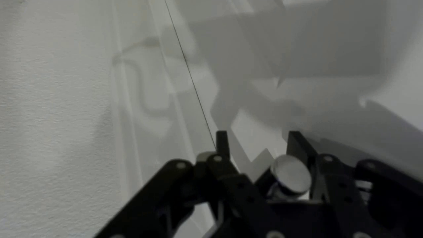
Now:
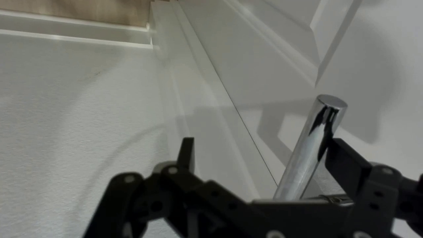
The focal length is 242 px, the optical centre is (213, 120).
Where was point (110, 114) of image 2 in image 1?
[44, 64]
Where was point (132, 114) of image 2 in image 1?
[72, 66]
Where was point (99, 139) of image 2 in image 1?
[29, 98]
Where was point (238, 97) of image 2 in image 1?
[195, 65]
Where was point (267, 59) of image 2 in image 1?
[231, 29]
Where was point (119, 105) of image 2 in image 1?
[56, 52]
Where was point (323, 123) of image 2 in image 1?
moved
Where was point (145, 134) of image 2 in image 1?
[88, 93]
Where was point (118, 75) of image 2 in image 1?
[54, 9]
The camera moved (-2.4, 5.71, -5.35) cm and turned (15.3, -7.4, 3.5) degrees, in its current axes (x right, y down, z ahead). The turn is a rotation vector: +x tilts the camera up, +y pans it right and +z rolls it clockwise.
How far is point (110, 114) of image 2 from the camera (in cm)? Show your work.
Match in image 1: (44, 64)
Lens distortion: small
With the camera's turn undone = (44, 64) rotated by (-15.3, 7.4, -3.5) degrees = (89, 140)
Parallax in y = 140 − 114 = 26 px
Pixels from centre = 140 − 120 = 20 px
Depth = (focal length × move down − pixels from centre × move ahead) ÷ parallax = (242 × 5.71 − 20 × (-5.35)) ÷ 26 = (1381.82 − (-107)) ÷ 26 = 1488.82 ÷ 26 = 57.3 cm
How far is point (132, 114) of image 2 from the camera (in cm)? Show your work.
Match in image 1: (72, 66)
Lens distortion: small
With the camera's turn undone = (72, 66) rotated by (-15.3, 7.4, -3.5) degrees = (112, 140)
Parallax in y = 140 − 114 = 26 px
Pixels from centre = 140 − 120 = 20 px
Depth = (focal length × move down − pixels from centre × move ahead) ÷ parallax = (242 × 5.71 − 20 × (-5.35)) ÷ 26 = (1381.82 − (-107)) ÷ 26 = 1488.82 ÷ 26 = 57.3 cm
